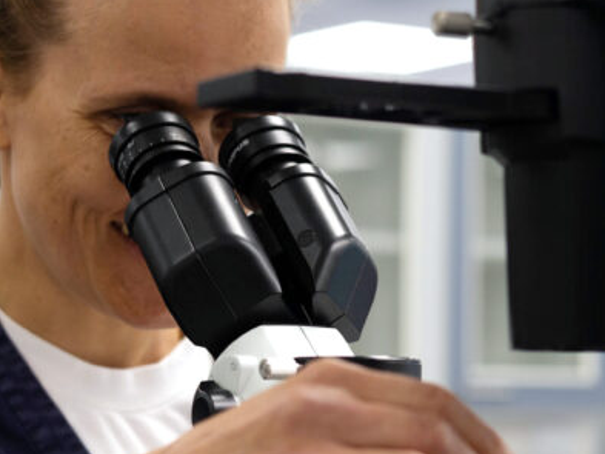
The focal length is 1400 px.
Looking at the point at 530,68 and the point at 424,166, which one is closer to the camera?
the point at 530,68

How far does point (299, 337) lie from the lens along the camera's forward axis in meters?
0.78

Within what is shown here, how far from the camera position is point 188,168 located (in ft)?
2.71

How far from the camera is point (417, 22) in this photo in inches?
220

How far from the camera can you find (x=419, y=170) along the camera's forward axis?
333cm

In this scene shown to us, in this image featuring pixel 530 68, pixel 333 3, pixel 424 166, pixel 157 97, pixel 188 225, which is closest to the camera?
pixel 530 68

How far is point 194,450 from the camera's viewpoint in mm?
600

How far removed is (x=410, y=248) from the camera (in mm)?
3359

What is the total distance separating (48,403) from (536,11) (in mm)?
623

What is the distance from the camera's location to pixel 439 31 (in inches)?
25.9

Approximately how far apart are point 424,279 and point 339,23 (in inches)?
102

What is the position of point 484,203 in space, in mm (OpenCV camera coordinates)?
(442, -56, 3434)

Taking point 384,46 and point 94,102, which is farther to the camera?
point 384,46

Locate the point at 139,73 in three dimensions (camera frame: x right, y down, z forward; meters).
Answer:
(-0.12, -0.11, 1.00)

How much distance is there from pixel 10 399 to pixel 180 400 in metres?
0.17

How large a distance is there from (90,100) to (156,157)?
0.18 metres

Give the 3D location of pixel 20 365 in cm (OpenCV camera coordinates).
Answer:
(-23, 11, 113)

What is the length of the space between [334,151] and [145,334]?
6.59 ft

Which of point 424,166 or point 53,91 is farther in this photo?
point 424,166

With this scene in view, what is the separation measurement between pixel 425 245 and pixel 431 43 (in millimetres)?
2301

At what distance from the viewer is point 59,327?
117 centimetres

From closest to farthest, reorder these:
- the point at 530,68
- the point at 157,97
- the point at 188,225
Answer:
the point at 530,68, the point at 188,225, the point at 157,97

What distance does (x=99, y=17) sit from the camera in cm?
103
